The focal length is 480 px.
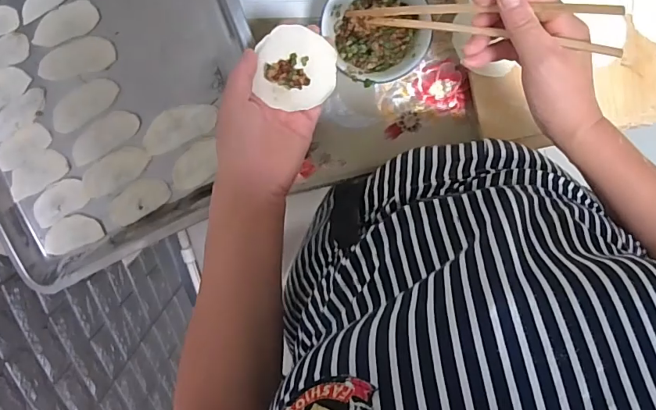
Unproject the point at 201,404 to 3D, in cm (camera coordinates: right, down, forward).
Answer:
(-10.4, 15.3, 34.2)

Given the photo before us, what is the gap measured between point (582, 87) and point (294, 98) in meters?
0.247

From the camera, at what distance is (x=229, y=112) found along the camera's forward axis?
0.398m

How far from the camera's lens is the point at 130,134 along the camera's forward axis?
53.6 centimetres

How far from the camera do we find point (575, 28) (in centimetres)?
30.3

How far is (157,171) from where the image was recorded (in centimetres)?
56.0

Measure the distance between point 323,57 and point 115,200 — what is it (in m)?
0.319

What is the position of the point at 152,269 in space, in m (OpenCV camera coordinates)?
(-0.473, 0.169, 1.210)

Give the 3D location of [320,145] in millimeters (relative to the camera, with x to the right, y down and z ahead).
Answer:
(-9, -72, 577)

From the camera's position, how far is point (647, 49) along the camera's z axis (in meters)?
0.452

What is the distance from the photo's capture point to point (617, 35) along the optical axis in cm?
45.7

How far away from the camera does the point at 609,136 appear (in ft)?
1.041

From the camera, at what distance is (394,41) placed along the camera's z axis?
497 mm

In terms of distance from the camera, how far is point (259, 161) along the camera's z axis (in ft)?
1.290
